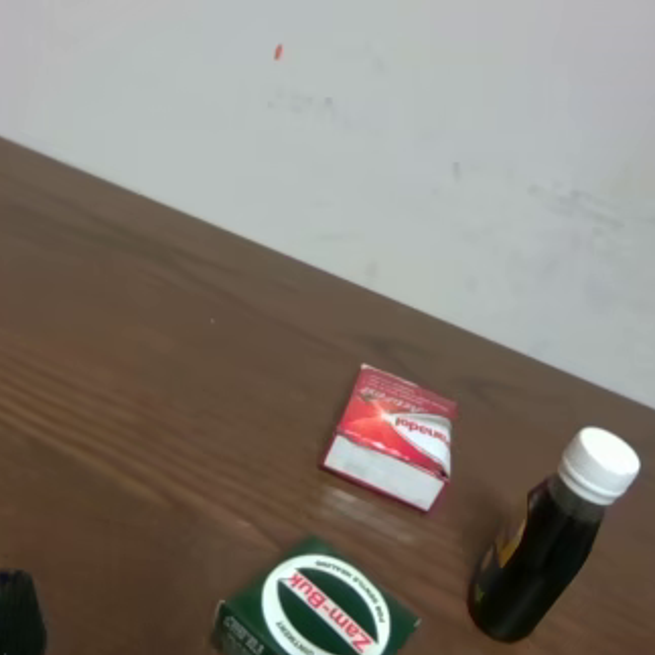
> gap between jaw tips and the red box near (388, 449)?
A. 15.5 centimetres
B. 8.8 centimetres
C. 27.3 centimetres
D. 48.1 centimetres
C. 27.3 centimetres
> How far away from the fingertips is the green Zam-Buk box near (313, 629)?
A. 63.7 centimetres
B. 17.6 centimetres
C. 27.0 centimetres
D. 41.5 centimetres
B. 17.6 centimetres
> Is the white cap near (601, 459) to your left, gripper-wise?
A. Yes
B. No
B. No
> Could you estimate how far the dark bottle near (532, 560) is from the camera?
A. 29.9 centimetres
B. 62.0 centimetres
C. 128.7 centimetres
D. 14.4 centimetres
A. 29.9 centimetres
